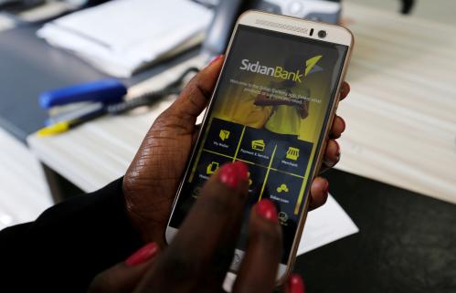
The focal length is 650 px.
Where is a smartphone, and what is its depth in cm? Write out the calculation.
Location: (270, 119)
Endpoints: (231, 270), (299, 18)
Apparent size = sqrt((299 - 231)^2 + (270 - 18)^2) = 261 px
True size: about 14.3 cm
Distance from the camera = focal length * true size / apparent size = 650 * 14.3 / 261 = 35.6 cm
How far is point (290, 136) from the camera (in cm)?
35.0
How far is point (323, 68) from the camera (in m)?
0.357
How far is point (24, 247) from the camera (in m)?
0.338
